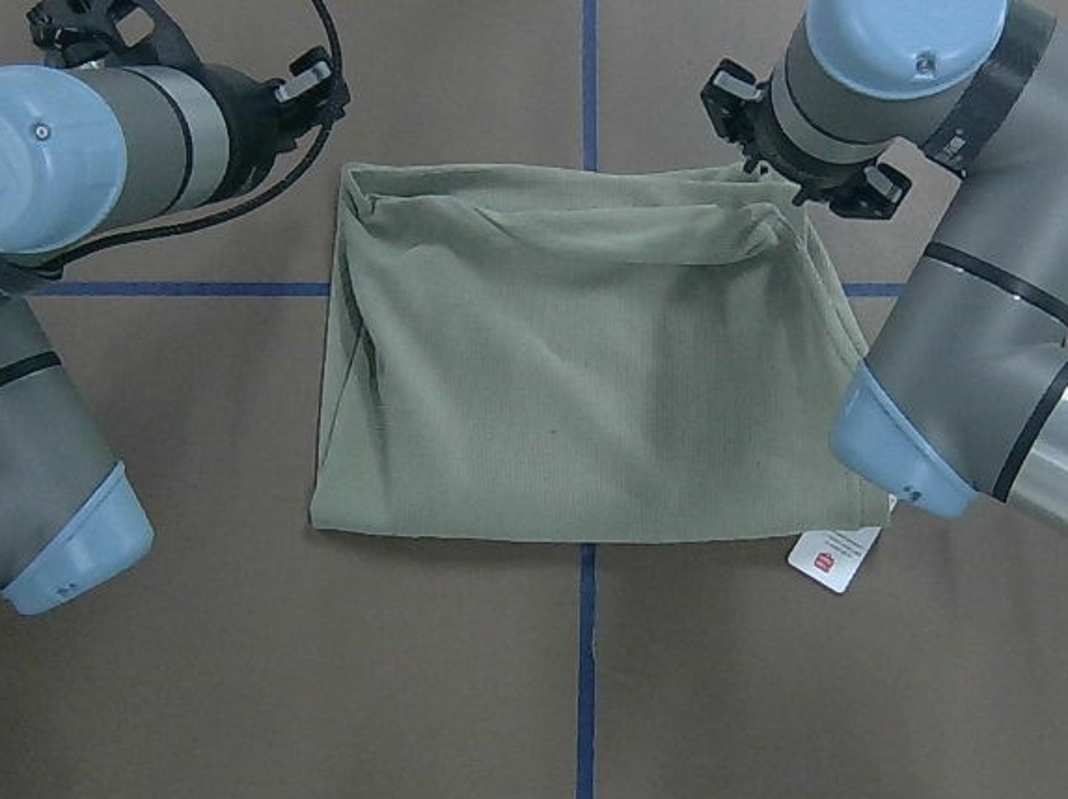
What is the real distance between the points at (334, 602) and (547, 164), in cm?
33.1
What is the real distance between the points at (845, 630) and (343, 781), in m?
0.32
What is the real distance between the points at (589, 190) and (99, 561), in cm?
42.6
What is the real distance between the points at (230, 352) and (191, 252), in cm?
8.2
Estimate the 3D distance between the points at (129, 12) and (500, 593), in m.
0.39
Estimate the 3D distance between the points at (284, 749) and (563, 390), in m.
0.28
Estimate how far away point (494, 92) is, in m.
0.96
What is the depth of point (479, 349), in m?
0.85
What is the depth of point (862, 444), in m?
0.59
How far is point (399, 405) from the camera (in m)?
0.82
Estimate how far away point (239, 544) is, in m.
0.83
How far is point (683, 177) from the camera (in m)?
0.91
